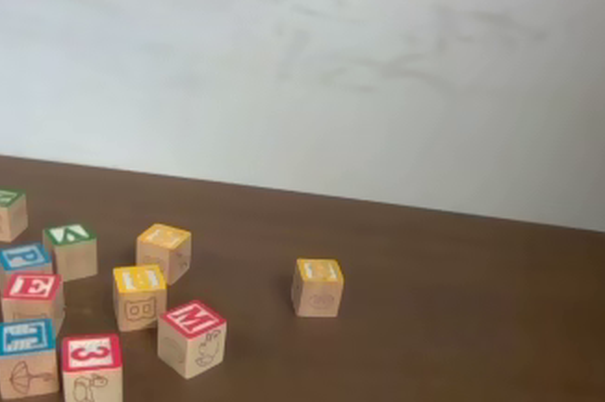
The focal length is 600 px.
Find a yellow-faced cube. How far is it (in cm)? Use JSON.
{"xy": [318, 288], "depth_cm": 42.2}
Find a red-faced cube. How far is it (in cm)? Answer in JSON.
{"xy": [90, 352], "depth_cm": 32.5}
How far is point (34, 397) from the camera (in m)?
0.333
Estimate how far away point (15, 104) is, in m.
0.588
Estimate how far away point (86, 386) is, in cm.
32.0
